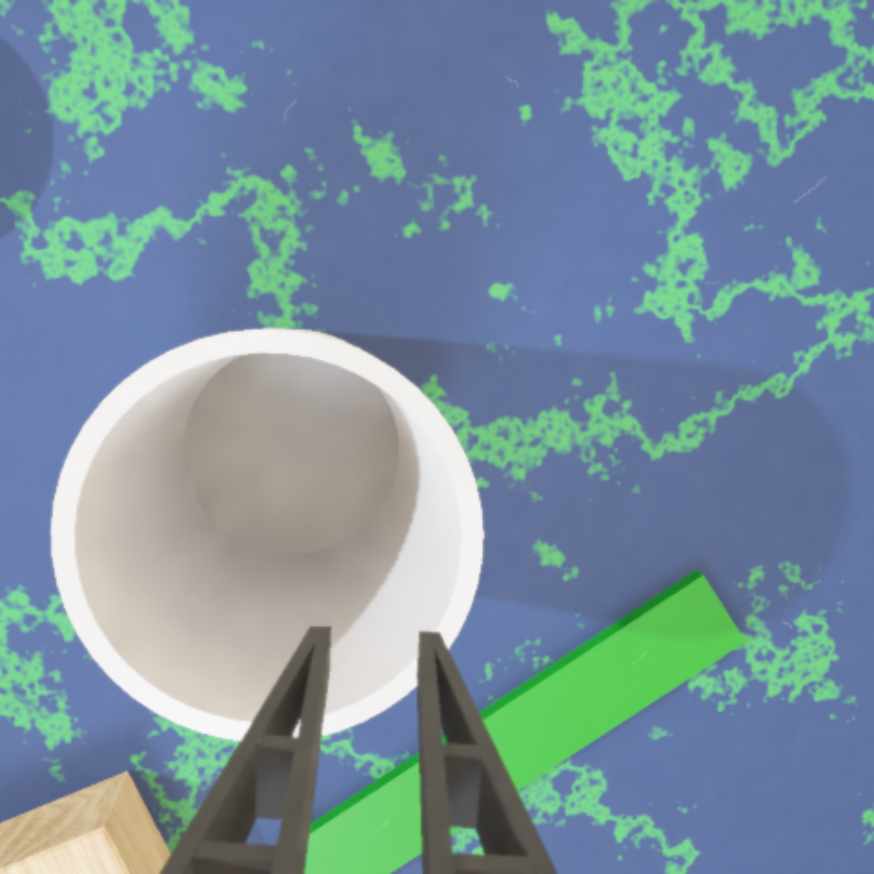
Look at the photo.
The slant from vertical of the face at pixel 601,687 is 90 deg.
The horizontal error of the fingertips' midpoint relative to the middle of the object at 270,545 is 1.7 centimetres.
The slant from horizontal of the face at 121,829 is 90 deg.
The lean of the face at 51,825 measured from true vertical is 0 deg.
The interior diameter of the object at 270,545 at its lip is 6.5 centimetres.
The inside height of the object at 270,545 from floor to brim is 8.2 centimetres.
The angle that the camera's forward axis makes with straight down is 12 deg.
